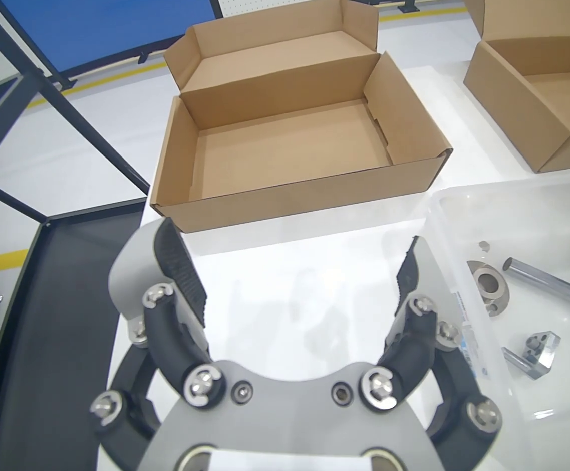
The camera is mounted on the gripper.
Q1. How far is point (357, 4) from point (163, 202)?
1) 21 cm
2) 10 cm
3) 47 cm
4) 102 cm
A1. 3) 47 cm

Q2. In this picture, how far from the camera is point (77, 314)?
1) 24 cm
2) 40 cm
A2. 2) 40 cm

Q3. I want to know how far point (59, 39) is from the camera.
1) 150 cm
2) 301 cm
A3. 1) 150 cm

Q4. Estimate depth: point (390, 120).
1) 46 cm
2) 33 cm
3) 23 cm
A4. 2) 33 cm

